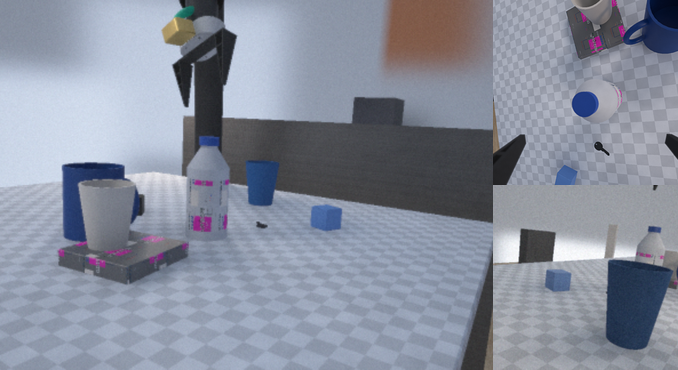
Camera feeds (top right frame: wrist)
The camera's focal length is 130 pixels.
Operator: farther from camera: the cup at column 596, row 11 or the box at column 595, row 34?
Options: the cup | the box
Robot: the box
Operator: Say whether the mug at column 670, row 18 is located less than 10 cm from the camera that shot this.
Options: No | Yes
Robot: No
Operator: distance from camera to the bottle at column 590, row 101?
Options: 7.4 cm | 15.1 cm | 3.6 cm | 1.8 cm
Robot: 15.1 cm
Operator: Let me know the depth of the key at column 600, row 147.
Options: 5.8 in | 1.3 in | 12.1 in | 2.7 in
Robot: 12.1 in
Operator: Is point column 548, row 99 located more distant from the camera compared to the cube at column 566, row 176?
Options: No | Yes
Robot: Yes
